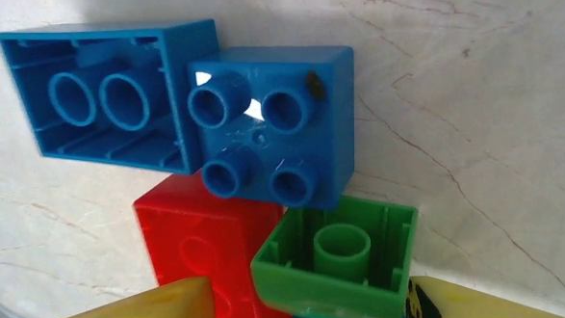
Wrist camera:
**Question:** To reach the upside-down green brick at [337, 257] in this image, which way should the blue square brick at [269, 128] go vertically?
Options: up | down
**Answer:** down

**Question:** Getting the upside-down green brick at [337, 257] to the red brick at [208, 257] means moving it which way on screen, right or left?
Options: left | right
**Answer:** left

**Question:** As the frame is displayed, does the blue square brick at [269, 128] sit down or up from the red brick at [208, 257]?
Options: up | down
**Answer:** up

